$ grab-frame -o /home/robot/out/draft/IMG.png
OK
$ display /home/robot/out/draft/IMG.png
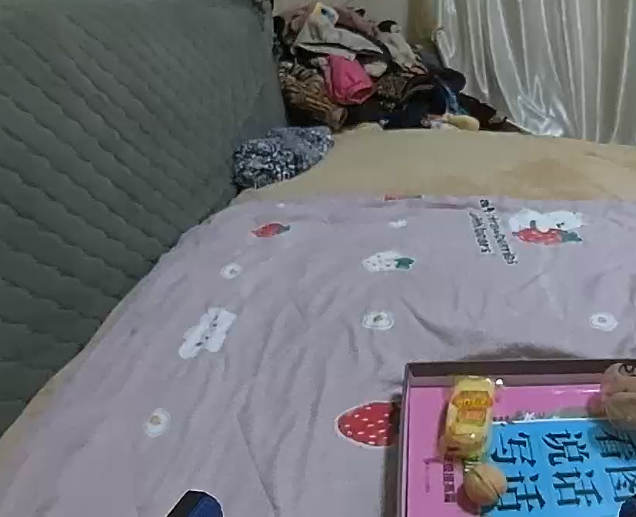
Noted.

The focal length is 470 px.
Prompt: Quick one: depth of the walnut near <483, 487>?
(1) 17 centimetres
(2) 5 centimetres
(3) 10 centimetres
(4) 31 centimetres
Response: 4

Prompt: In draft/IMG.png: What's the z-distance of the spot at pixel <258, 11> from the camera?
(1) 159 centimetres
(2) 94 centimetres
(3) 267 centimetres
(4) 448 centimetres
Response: 1

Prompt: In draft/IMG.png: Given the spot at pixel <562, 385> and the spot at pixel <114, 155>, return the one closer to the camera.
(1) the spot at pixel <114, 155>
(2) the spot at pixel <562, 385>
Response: 2

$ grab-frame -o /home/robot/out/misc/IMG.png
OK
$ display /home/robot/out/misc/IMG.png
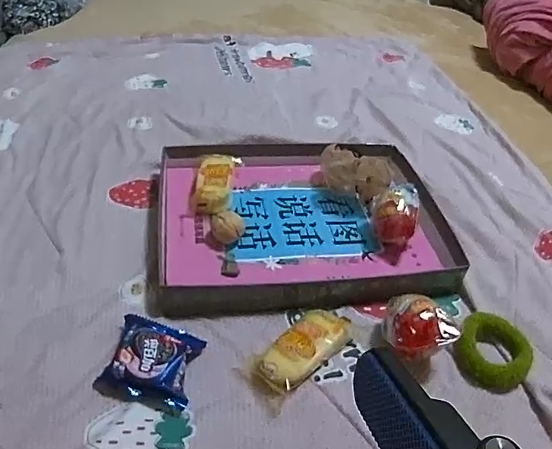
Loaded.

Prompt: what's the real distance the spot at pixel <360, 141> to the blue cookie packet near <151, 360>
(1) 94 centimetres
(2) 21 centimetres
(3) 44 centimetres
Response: 3

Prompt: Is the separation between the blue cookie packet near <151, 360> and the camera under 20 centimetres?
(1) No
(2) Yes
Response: 1

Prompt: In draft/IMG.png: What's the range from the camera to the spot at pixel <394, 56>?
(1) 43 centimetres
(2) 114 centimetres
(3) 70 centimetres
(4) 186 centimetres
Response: 4

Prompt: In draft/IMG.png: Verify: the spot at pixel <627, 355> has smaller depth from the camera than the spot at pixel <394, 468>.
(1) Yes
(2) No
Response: 2

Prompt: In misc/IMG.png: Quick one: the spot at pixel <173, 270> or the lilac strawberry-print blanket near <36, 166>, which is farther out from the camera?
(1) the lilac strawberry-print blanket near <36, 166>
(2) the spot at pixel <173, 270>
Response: 1

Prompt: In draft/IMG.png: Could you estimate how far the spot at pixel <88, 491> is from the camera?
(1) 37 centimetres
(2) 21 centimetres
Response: 1

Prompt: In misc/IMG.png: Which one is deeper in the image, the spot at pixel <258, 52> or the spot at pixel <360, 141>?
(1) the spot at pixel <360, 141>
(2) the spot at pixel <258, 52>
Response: 2

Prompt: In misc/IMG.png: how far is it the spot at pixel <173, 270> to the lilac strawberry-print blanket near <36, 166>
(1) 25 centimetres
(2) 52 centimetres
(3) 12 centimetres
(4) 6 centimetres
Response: 1

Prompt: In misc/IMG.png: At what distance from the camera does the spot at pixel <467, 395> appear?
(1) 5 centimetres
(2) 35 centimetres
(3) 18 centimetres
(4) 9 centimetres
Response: 2

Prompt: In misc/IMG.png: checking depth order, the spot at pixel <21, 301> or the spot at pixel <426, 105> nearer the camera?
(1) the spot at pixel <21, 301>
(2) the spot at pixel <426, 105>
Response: 1

